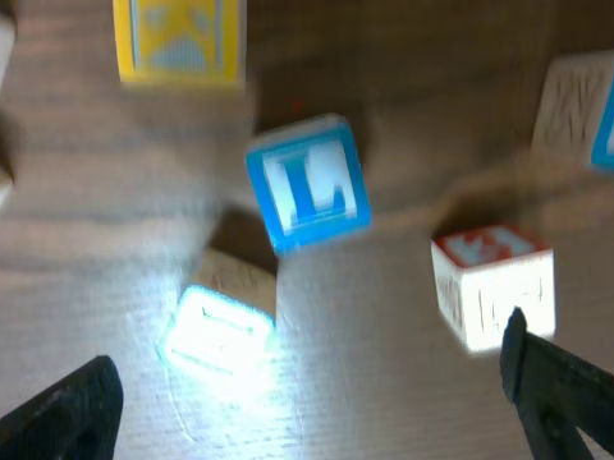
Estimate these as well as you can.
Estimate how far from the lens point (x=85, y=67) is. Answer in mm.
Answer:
129 millimetres
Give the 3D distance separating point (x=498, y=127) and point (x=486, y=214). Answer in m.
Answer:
0.03 metres
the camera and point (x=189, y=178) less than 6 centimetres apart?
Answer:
no
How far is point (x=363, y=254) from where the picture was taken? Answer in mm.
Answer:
157 millimetres
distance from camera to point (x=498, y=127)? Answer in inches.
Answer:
6 inches
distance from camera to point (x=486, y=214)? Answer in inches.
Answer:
6 inches
